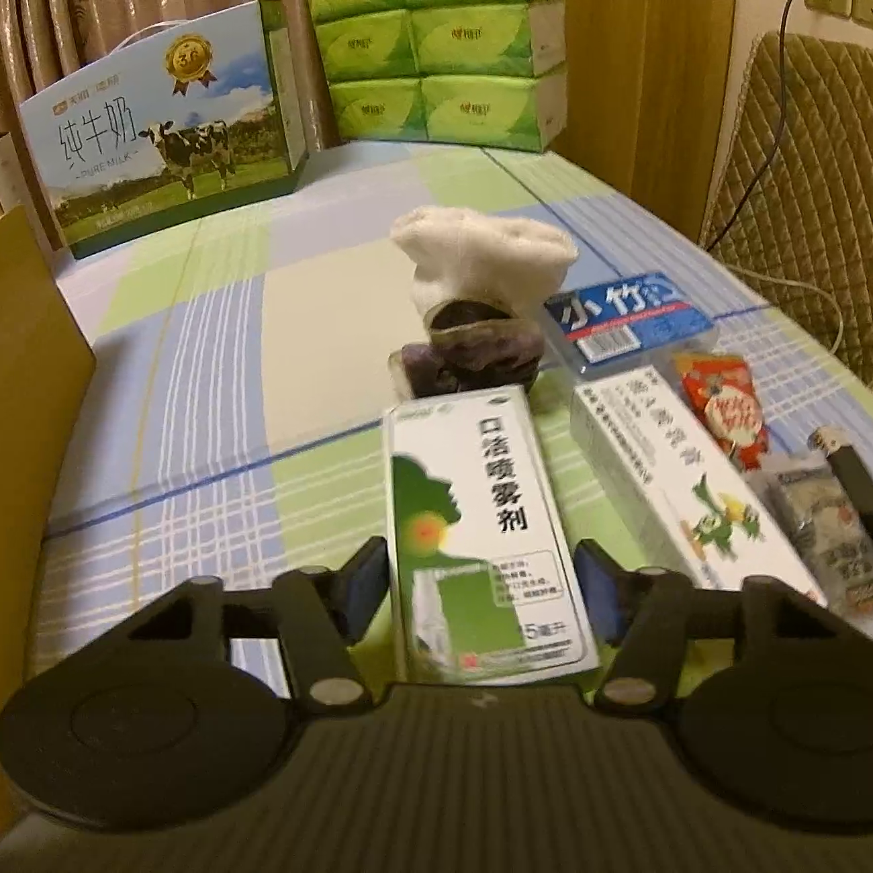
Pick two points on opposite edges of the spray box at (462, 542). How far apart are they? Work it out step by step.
Physical span ≈ 5.2 cm
Opposite edges: (395, 552), (562, 528)
Span in the image = sqrt((562 - 395)^2 + (552 - 528)^2) = 169 px
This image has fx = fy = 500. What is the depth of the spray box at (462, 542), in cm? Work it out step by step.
Depth = focal length * physical span / span in the image = 500 * 5.2 / 169 = 15.4 cm
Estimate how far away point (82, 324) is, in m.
0.307
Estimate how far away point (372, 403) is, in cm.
23.7
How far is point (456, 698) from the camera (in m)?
0.058
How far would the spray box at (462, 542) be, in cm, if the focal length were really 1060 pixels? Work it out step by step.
Depth = focal length * physical span / span in the image = 1060 * 5.2 / 169 = 32.6 cm
